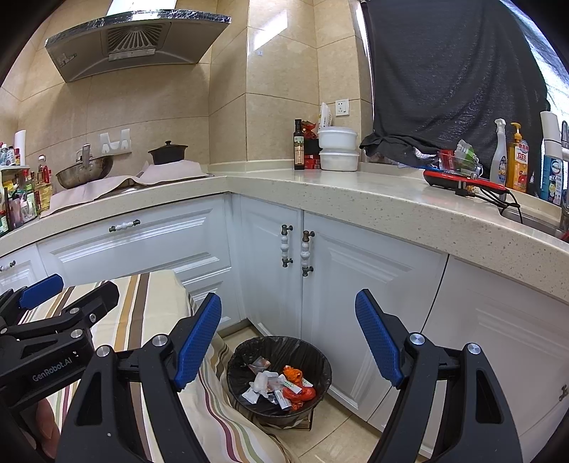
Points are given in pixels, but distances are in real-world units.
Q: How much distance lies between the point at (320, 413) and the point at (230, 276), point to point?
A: The straight-line distance between the point at (320, 413) and the point at (230, 276) is 69.5 centimetres.
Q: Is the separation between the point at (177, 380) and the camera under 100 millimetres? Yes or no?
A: Yes
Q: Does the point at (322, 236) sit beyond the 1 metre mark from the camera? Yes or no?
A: No
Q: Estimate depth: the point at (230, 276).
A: The camera sees the point at (230, 276) at a depth of 93.1 centimetres.
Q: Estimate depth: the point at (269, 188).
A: From the viewpoint of this photo, the point at (269, 188) is 56.5 centimetres away.
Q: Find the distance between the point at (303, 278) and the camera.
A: The point at (303, 278) has a depth from the camera of 59.2 centimetres.
